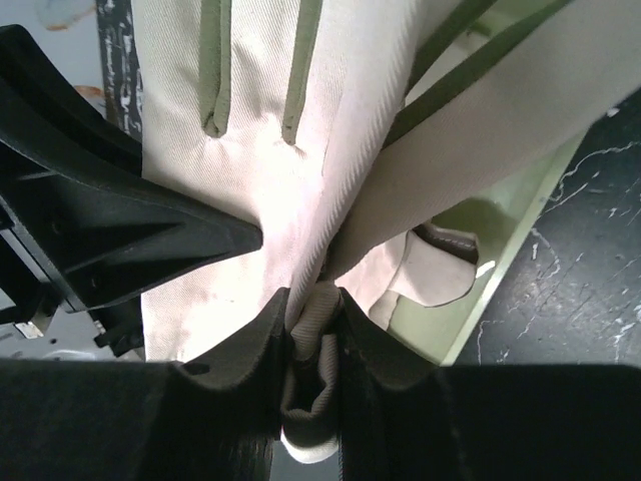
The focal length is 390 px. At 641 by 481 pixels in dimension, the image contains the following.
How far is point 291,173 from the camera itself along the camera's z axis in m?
0.16

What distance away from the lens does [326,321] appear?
11.2 cm

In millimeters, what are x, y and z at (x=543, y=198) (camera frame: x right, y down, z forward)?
(136, -28, 238)

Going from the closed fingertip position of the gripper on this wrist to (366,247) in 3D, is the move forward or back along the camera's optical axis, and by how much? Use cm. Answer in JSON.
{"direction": "back", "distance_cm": 3.1}

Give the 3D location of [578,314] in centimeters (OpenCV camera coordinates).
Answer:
(16.3, 4.4, 24.7)

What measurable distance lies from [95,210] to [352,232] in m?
0.11

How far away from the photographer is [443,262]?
24.5 centimetres

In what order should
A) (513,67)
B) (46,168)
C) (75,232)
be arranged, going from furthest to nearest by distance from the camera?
1. (75,232)
2. (46,168)
3. (513,67)

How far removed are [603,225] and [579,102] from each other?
0.17 m

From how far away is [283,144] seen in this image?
0.15m

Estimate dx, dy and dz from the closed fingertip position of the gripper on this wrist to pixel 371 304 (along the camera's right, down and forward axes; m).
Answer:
(0.039, 0.024, 0.142)

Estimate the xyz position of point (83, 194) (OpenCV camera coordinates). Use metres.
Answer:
(-0.090, -0.019, 0.148)

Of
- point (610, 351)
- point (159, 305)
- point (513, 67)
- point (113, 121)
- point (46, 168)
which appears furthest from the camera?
point (113, 121)

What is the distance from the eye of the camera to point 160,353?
0.23 metres

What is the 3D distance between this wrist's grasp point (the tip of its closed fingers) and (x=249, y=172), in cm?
5.8

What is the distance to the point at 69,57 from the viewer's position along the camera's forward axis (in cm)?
54.4

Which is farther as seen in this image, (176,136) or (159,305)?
(159,305)

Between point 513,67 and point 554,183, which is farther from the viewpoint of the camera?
point 554,183

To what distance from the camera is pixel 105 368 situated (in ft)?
0.11

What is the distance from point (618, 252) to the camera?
222 millimetres

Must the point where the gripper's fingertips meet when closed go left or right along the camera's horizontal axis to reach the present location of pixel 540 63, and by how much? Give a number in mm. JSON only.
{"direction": "right", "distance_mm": 52}

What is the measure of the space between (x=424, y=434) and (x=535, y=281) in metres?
0.26

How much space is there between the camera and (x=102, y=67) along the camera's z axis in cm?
52.0

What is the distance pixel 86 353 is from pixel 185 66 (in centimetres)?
38.2

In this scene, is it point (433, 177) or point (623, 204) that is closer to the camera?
point (433, 177)

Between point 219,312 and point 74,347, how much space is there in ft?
0.95

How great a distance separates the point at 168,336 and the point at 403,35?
20.2 cm
